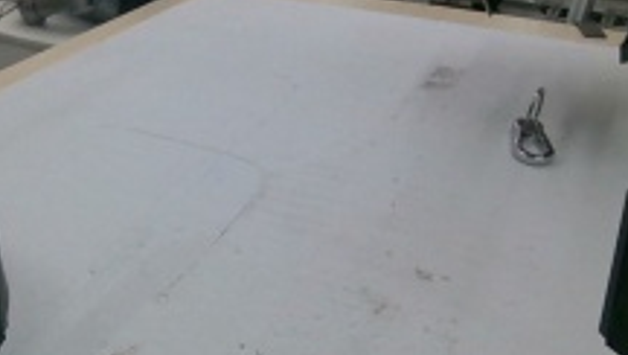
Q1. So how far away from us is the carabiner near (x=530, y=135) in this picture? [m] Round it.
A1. 0.42 metres, roughly.

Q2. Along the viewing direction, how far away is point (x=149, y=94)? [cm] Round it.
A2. Approximately 46 centimetres.

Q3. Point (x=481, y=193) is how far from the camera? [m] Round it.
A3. Approximately 0.37 metres.

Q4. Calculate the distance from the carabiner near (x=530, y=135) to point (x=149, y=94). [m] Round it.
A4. Around 0.27 metres.

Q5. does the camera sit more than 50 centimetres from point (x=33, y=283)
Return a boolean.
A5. False

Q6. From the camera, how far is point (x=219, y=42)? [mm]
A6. Close to 559 millimetres.

